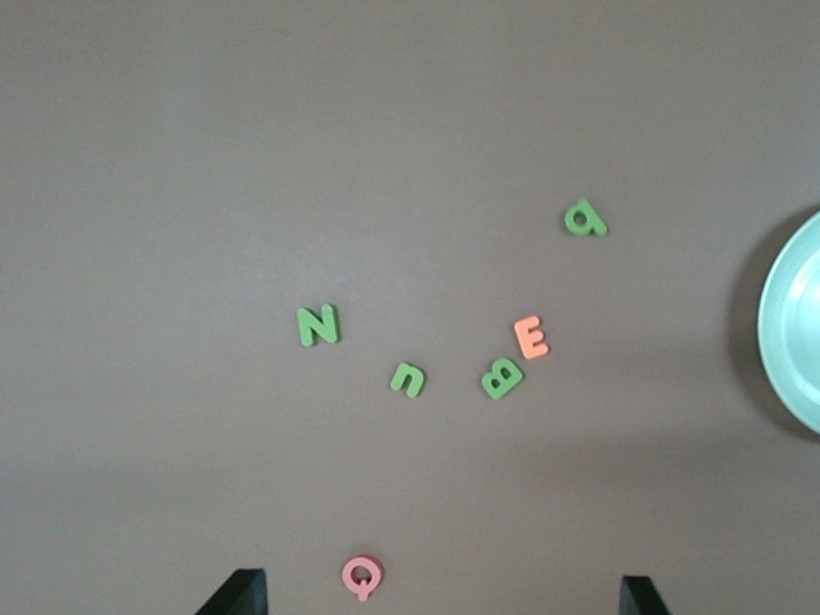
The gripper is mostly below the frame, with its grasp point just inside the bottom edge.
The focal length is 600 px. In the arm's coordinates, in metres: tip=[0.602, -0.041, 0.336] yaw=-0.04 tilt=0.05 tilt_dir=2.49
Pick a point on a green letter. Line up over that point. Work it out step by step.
Green letter: at (502, 377)
Going straight down, the gripper lands at: (485, 427)
Error right in the image ≈ 0.015 m
Error up in the image ≈ 0.042 m
Image right, in the arm's axes = (cos(yaw), sin(yaw)) = (cos(-0.04), sin(-0.04)) = (0.999, -0.040)
Image up, in the arm's axes = (-sin(yaw), cos(yaw)) = (0.040, 0.999)
Move = error right · image right + error up · image up = 0.015 · (0.999, -0.040) + 0.042 · (0.040, 0.999) = (0.017, 0.041) m
Goal = tip + move = (0.602, -0.041) + (0.017, 0.041) = (0.619, 0.000) m
Length of the move = √(0.017² + 0.041²) = 0.044 m
Lined up before moving (within 0.02 m)? 0.044 ≥ 0.02, so no
